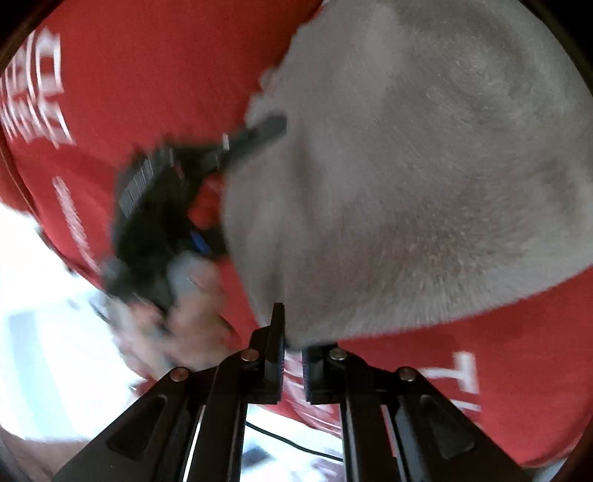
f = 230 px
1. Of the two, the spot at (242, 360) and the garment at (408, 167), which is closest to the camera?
the spot at (242, 360)
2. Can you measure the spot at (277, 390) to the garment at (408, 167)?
109mm
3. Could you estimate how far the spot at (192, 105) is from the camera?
202mm
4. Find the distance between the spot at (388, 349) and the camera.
138mm
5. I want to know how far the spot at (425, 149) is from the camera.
85mm
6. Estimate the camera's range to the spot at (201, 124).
234mm
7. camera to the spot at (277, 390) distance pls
66mm
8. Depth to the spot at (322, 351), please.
83mm
